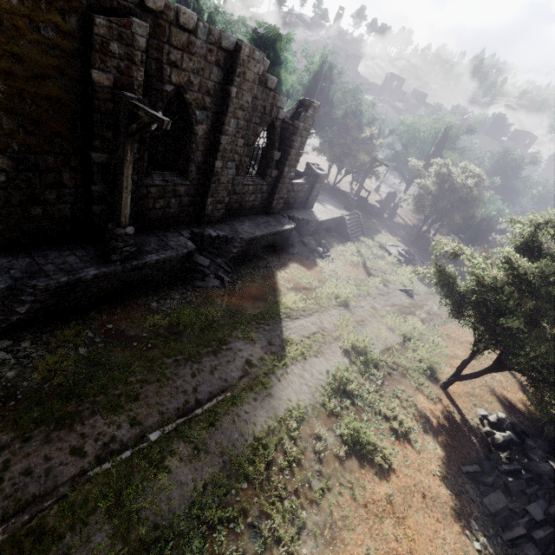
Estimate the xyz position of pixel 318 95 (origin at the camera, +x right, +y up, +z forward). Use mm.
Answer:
(5093, 22464, 34312)

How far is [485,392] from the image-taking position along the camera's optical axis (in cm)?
1305

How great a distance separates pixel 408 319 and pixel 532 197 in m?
41.7

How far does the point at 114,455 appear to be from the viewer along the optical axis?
18.6 feet

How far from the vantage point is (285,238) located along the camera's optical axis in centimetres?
1686

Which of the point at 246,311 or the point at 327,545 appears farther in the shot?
the point at 246,311

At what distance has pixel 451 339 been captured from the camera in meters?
16.2

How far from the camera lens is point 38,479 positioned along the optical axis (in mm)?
5152

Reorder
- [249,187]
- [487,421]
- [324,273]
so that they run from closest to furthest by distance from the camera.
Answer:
[487,421], [249,187], [324,273]

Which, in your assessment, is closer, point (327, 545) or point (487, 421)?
point (327, 545)

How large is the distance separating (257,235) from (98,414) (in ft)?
32.6

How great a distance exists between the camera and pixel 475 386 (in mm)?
13164

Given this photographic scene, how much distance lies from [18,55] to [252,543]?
1129 centimetres

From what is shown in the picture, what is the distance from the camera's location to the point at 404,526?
6.91 m

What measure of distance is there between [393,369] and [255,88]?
1280 cm

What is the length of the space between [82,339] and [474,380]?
16462mm

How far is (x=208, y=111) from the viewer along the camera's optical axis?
10227mm

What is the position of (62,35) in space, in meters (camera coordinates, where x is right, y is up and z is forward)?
(-4.87, 5.50, 6.29)

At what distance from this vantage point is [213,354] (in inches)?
351

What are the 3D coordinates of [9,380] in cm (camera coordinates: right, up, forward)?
(-610, -233, 630)

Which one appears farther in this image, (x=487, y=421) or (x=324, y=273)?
(x=324, y=273)

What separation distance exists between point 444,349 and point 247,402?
1186 cm

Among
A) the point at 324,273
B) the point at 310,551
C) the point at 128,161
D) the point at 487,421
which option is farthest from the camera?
the point at 324,273
